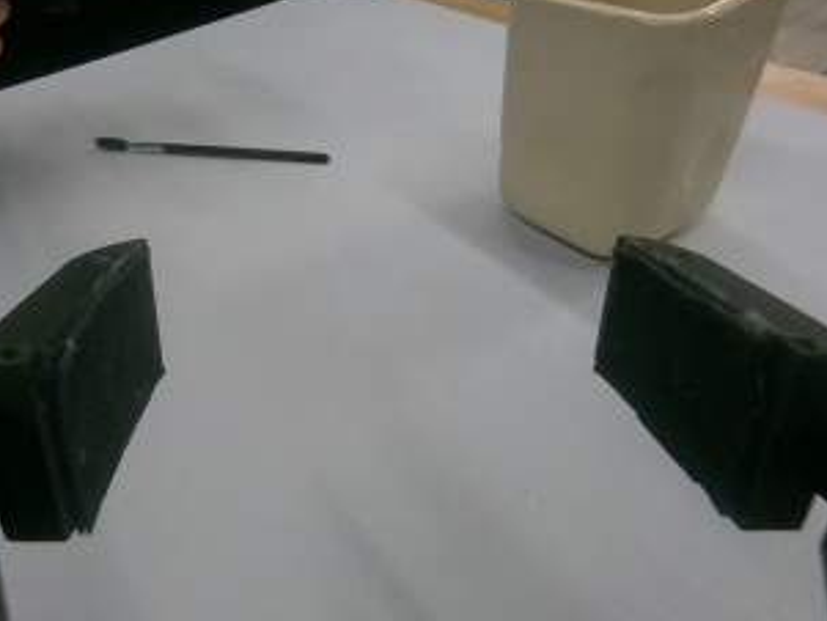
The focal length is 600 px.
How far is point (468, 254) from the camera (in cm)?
28.4
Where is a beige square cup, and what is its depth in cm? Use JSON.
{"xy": [638, 37], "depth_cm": 20.1}
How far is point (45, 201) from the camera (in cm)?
37.3
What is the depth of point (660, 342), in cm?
8.7
